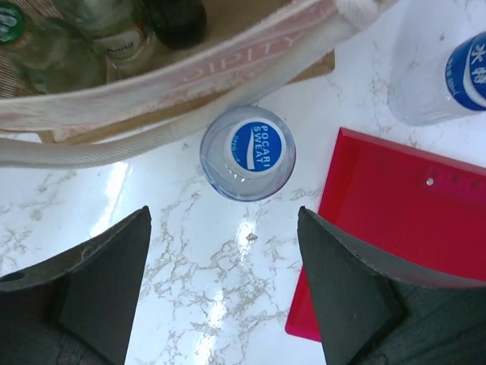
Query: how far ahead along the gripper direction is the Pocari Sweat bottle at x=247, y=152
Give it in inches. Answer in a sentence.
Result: Depth-wise, along the approach, the Pocari Sweat bottle at x=247, y=152 lies in front of the fingers by 1.0 inches.
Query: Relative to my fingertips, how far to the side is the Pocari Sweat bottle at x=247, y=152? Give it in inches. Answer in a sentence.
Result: Measured left/right from the fingertips, the Pocari Sweat bottle at x=247, y=152 sits 0.5 inches right.
